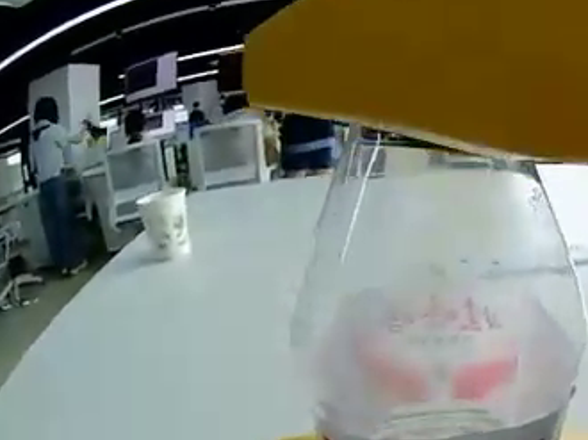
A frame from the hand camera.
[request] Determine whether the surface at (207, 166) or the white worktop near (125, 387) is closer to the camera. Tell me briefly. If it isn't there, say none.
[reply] The white worktop near (125, 387) is in front.
